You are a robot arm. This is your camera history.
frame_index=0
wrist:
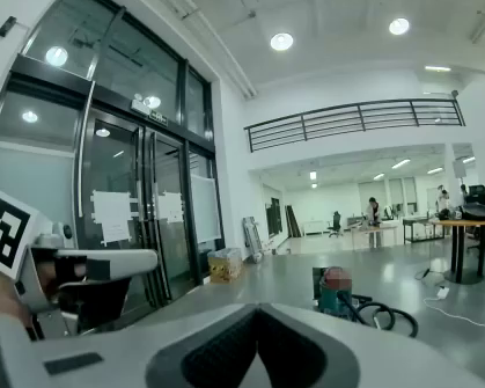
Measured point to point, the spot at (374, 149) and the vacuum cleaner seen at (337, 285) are 383 centimetres apart.
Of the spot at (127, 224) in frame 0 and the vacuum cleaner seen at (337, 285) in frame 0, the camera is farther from the spot at (127, 224) in frame 0.
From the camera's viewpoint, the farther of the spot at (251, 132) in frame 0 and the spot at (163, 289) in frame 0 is the spot at (251, 132) in frame 0.
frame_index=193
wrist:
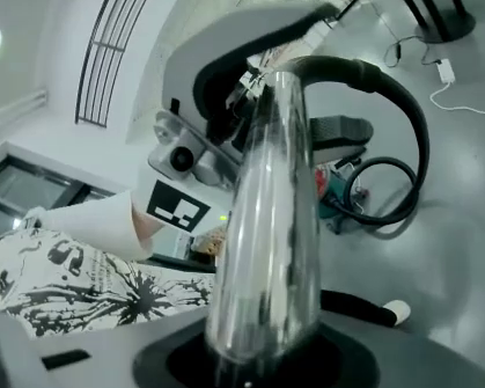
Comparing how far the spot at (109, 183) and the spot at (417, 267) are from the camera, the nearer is the spot at (417, 267).
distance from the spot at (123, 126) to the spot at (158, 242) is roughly 248 centimetres
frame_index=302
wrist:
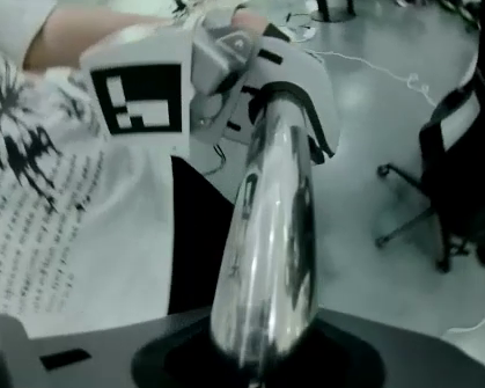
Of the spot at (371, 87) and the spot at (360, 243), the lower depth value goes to the spot at (360, 243).
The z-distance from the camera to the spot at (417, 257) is 63 centimetres.
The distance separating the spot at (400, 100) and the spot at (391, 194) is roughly 78 centimetres.
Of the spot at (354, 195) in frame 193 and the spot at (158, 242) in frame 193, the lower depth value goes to the spot at (354, 195) in frame 193.
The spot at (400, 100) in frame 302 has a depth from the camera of 94 centimetres.
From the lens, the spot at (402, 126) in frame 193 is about 89 centimetres away.
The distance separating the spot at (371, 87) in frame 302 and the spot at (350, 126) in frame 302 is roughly 47 centimetres.
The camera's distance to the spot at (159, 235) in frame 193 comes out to 268 centimetres.
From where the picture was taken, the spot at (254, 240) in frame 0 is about 411 centimetres away.
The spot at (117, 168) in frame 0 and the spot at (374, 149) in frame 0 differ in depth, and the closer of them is the spot at (117, 168) in frame 0.
